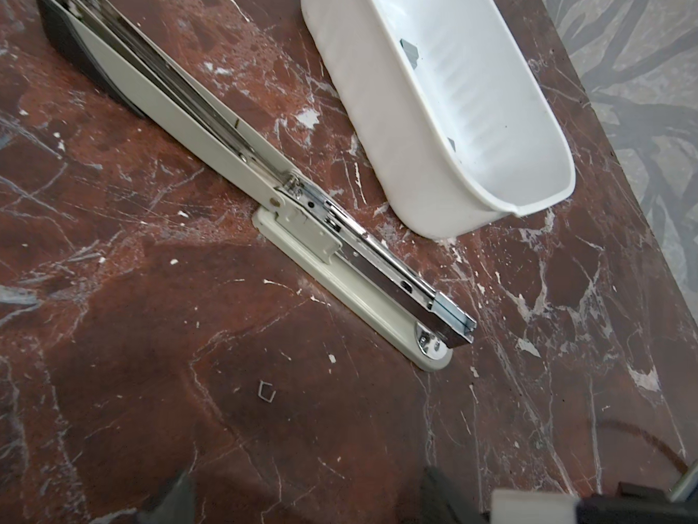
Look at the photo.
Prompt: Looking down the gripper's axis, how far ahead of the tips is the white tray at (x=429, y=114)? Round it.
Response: 0.15 meters

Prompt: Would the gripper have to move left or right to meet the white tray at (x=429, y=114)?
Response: right

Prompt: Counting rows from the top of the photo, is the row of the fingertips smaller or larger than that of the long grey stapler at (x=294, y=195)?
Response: larger

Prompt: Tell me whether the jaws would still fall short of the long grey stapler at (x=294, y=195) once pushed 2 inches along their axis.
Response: yep

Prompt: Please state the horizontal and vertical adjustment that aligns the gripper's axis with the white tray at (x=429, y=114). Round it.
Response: right: 0.07 meters, up: 0.08 meters

